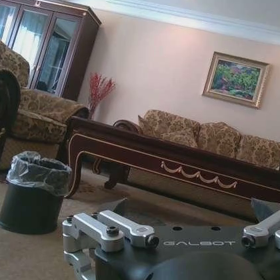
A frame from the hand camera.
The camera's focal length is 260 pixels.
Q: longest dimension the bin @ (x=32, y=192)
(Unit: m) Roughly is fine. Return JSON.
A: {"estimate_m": 0.3}
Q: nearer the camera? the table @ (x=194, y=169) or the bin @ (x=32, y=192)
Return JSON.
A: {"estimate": "bin"}
